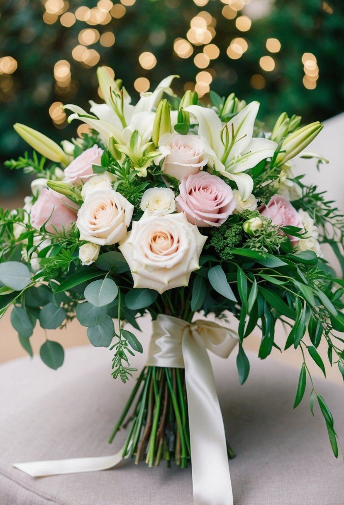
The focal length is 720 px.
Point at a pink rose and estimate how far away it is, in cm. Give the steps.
Position in the image: (205, 199)
Endpoints: (179, 186), (232, 213)
Span in pixels = √((232 − 179)² + (213 − 186)²) = 59 px
True span ≈ 6.8 cm
Distance = focal length × true span / span in pixels = 720 × 6.8 / 59 = 83.0 cm
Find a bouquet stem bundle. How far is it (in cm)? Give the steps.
Position in the image: (157, 419)
Endpoints: (157, 366), (158, 464)
Span in pixels = √((158 − 157)² + (464 − 366)²) = 98 px
True span ≈ 12.9 cm
Distance = focal length × true span / span in pixels = 720 × 12.9 / 98 = 94.8 cm
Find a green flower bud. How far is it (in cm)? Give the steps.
Position in the image: (42, 144)
Endpoints: (14, 124), (68, 163)
Span in pixels = √((68 − 14)² + (163 − 124)²) = 67 px
True span ≈ 8.6 cm
Distance = focal length × true span / span in pixels = 720 × 8.6 / 67 = 92.4 cm
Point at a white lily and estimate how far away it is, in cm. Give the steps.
Position in the image: (233, 144)
Endpoints: (198, 105), (252, 188)
Span in pixels = √((252 − 198)² + (188 − 105)²) = 99 px
True span ≈ 11.9 cm
Distance = focal length × true span / span in pixels = 720 × 11.9 / 99 = 86.5 cm
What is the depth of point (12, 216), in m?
0.937
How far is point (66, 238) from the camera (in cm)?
87.3
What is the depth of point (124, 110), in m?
0.914
